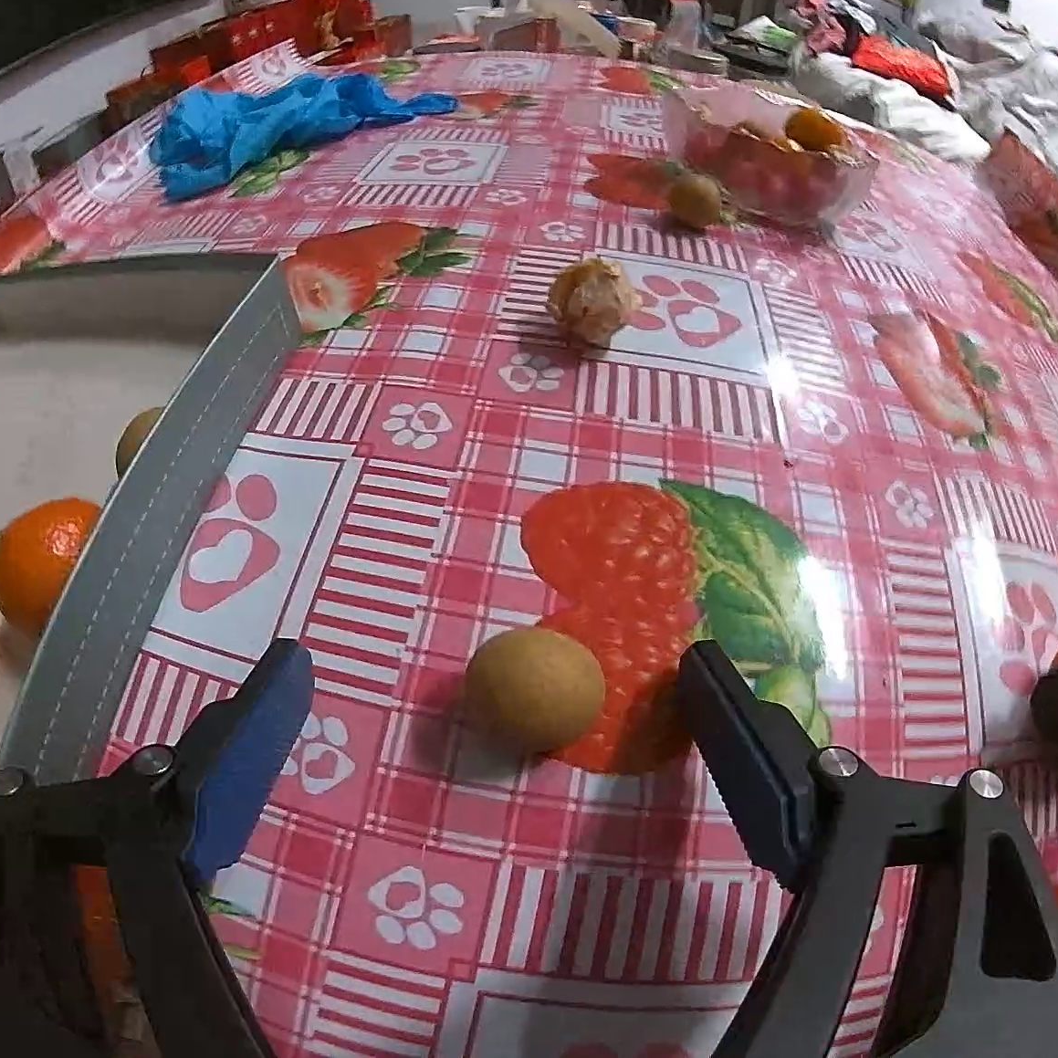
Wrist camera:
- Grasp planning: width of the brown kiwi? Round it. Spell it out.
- three centimetres
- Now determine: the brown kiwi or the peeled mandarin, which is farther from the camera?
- the peeled mandarin
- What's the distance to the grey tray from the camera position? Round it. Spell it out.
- twelve centimetres
